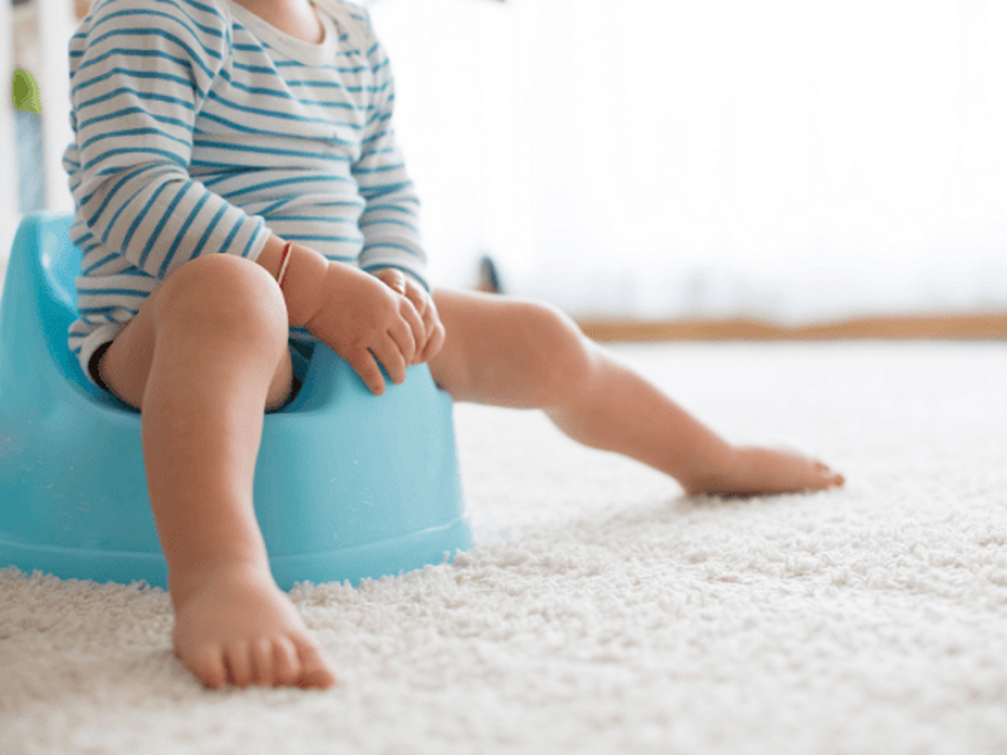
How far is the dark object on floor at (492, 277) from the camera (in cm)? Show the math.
Edges: (489, 256), (489, 293)
Actual size ≈ 11.0 cm
Size in pixels = 293 − 256 = 37 px
Focal length ≈ 880 px
Depth = focal length × actual size ÷ size in pixels = 880 × 11.0 ÷ 37 = 261.6 cm
